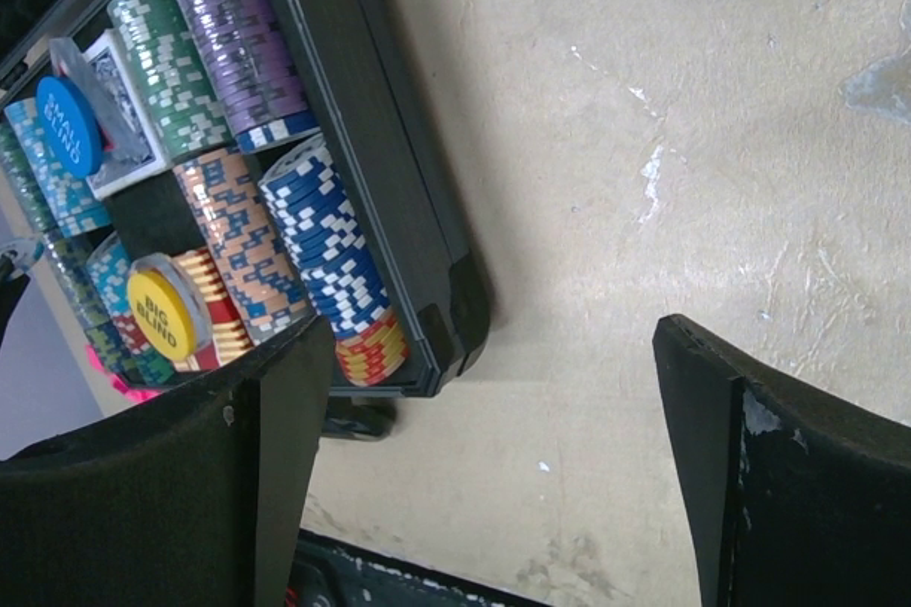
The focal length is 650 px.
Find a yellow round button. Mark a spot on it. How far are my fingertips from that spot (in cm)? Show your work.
Where the fingertips would meet: at (493, 326), depth ≈ 15.0 cm
Yellow round button: at (161, 313), depth ≈ 32.3 cm
Ahead = object depth - fingertip depth = 32.3 - 15.0 = 17.3 cm
Right of the fingertips ≈ -16.9 cm
Down from the fingertips ≈ 1.1 cm
Straight-line distance = √(ahead² + right² + down²) = √(17.3² + (-16.9)² + 1.1²) = 24.2 cm
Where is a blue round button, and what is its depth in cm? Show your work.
Pixel: (73, 139)
Edge pixels: (55, 78), (84, 176)
Size in pixels = √((84 - 55)² + (176 - 78)²) = 102 px
Actual size ≈ 4.7 cm
Distance = focal length × actual size / size in pixels = 650 × 4.7 / 102 = 30.0 cm
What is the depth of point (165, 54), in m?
0.261
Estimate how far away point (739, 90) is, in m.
0.203
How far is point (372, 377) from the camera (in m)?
0.266
